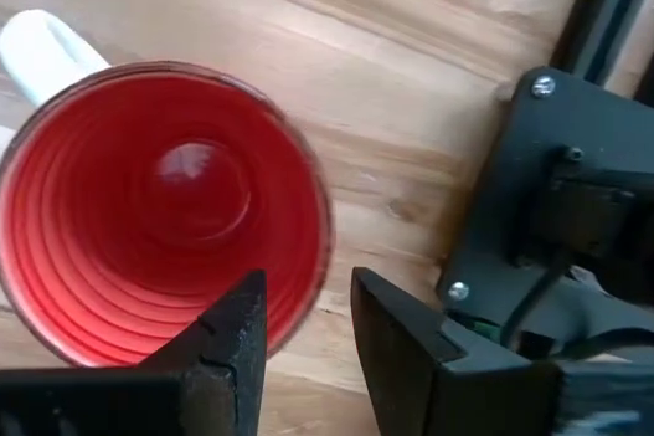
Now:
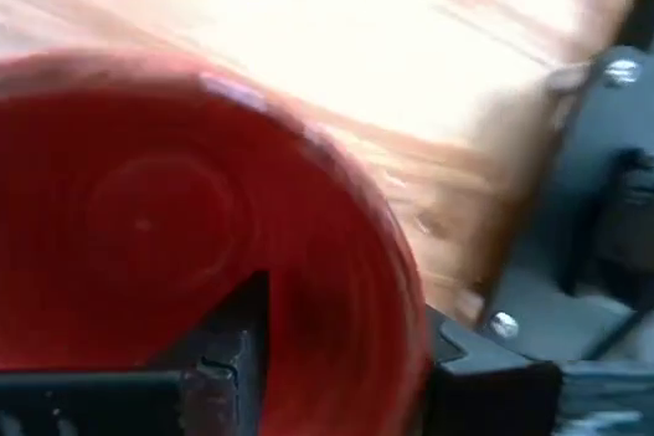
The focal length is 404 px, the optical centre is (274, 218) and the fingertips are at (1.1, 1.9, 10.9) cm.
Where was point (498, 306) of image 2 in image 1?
[454, 275]
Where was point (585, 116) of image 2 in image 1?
[515, 121]
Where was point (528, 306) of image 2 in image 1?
[477, 274]
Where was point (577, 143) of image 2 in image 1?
[510, 143]
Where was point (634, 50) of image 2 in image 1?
[552, 68]
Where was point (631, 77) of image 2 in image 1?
[547, 90]
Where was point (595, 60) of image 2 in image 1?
[521, 77]
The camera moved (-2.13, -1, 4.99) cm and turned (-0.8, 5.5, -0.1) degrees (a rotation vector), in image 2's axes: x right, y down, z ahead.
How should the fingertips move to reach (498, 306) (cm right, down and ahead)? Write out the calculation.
Same point in image 1: (454, 275)
Lens distortion: small
Corrected for the turn = (454, 275) rotated by (0.8, -5.5, 0.1) degrees = (409, 268)
Shift in x = 409 − 498 = -89 px
Pixels from centre = 409 − 274 = 135 px
Depth = (focal length × move right − pixels from centre × move ahead) / shift = (404 × (-2.13) − 135 × 4.99) / (-89) = (-860.52 − 673.65) / (-89) = -1534.17 / (-89) = 17.2 cm
Right of the camera = (x − centre x) × depth / focal length = (498 − 274) × 17.2 / 404 = 9.5 cm
Down from the camera = (y − centre y) × depth / focal length = (306 − 218) × 17.2 / 404 = 3.7 cm
Offset = (right, down, depth) − fingertips = (9.5, 3.7, 17.2) − (1.1, 1.9, 10.9) = (8.4, 1.8, 6.3) cm
Between the fingers? no
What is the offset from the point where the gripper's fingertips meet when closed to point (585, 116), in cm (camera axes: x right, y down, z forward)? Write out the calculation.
Same point in image 1: (515, 121)
Lens distortion: small
Corrected for the turn = (515, 121) rotated by (0.8, -5.5, 0.1) degrees = (466, 120)
Shift in x = 466 − 585 = -119 px
Pixels from centre = 466 − 274 = 192 px
Depth = (focal length × move right − pixels from centre × move ahead) / shift = (404 × (-2.13) − 192 × 4.99) / (-119) = (-860.52 − 958.08) / (-119) = -1818.6 / (-119) = 15.3 cm
Right of the camera = (x − centre x) × depth / focal length = (585 − 274) × 15.3 / 404 = 11.8 cm
Down from the camera = (y − centre y) × depth / focal length = (116 − 218) × 15.3 / 404 = -3.9 cm
Offset = (right, down, depth) − fingertips = (11.8, -3.9, 15.3) − (1.1, 1.9, 10.9) = (10.7, -5.8, 4.4) cm
Between the fingers? no
